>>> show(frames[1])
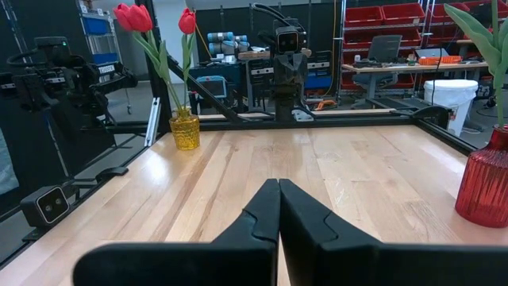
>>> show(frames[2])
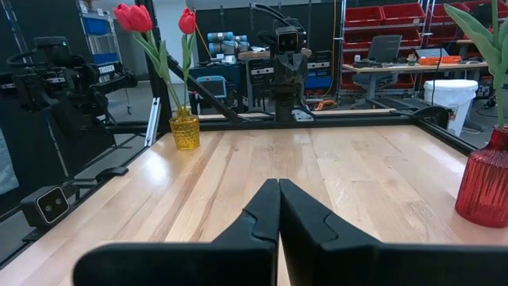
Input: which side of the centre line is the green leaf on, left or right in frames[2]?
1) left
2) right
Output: 2) right
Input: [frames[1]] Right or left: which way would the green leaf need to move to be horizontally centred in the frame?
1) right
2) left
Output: 2) left
